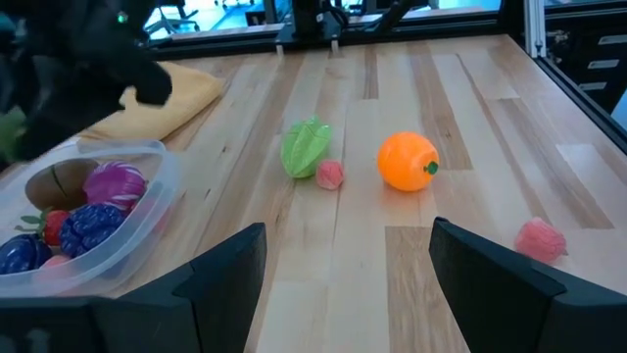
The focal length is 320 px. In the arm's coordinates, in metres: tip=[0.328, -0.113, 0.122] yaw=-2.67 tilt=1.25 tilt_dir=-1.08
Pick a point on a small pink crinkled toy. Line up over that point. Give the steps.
Small pink crinkled toy: pixel (541, 240)
Going straight down, the gripper lands: below the picture
Error right in the picture ≈ 0.146 m
Error up in the picture ≈ 0.078 m
Picture right, in the arm's axes = (cos(yaw), sin(yaw)) = (cos(-2.67), sin(-2.67)) = (-0.891, -0.454)
Picture up, in the arm's axes = (-sin(yaw), cos(yaw)) = (0.454, -0.891)
Move = error right × picture right + error up × picture up = 0.146 × (-0.891, -0.454) + 0.078 × (0.454, -0.891) = (-0.095, -0.136) m
Target = tip + move = (0.328, -0.113) + (-0.095, -0.136) = (0.233, -0.249) m
Length of the move = √((-0.095)² + (-0.136)²) = 0.166 m
Lined up already (within 0.02 m)? 0.166 ≥ 0.02, so no
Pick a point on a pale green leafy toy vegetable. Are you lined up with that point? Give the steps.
Pale green leafy toy vegetable: pixel (308, 137)
Going straight down, the gripper lands: below the picture
Error right in the picture ≈ -0.027 m
Error up in the picture ≈ 0.215 m
Picture right, in the arm's axes = (cos(yaw), sin(yaw)) = (cos(-2.67), sin(-2.67)) = (-0.891, -0.454)
Picture up, in the arm's axes = (-sin(yaw), cos(yaw)) = (0.454, -0.891)
Move = error right × picture right + error up × picture up = -0.027 × (-0.891, -0.454) + 0.215 × (0.454, -0.891) = (0.122, -0.179) m
Target = tip + move = (0.328, -0.113) + (0.122, -0.179) = (0.450, -0.292) m
Length of the move = √(0.122² + (-0.179)²) = 0.217 m
Lined up (within 0.02 m)? 0.217 ≥ 0.02, so no
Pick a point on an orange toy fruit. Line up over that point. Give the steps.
Orange toy fruit: pixel (408, 160)
Going straight down, the gripper lands: below the picture
Error right in the picture ≈ 0.064 m
Error up in the picture ≈ 0.159 m
Picture right, in the arm's axes = (cos(yaw), sin(yaw)) = (cos(-2.67), sin(-2.67)) = (-0.891, -0.454)
Picture up, in the arm's axes = (-sin(yaw), cos(yaw)) = (0.454, -0.891)
Move = error right × picture right + error up × picture up = 0.064 × (-0.891, -0.454) + 0.159 × (0.454, -0.891) = (0.015, -0.171) m
Target = tip + move = (0.328, -0.113) + (0.015, -0.171) = (0.343, -0.284) m
Length of the move = √(0.015² + (-0.171)²) = 0.172 m
Lined up already (within 0.02 m)? 0.172 ≥ 0.02, so no
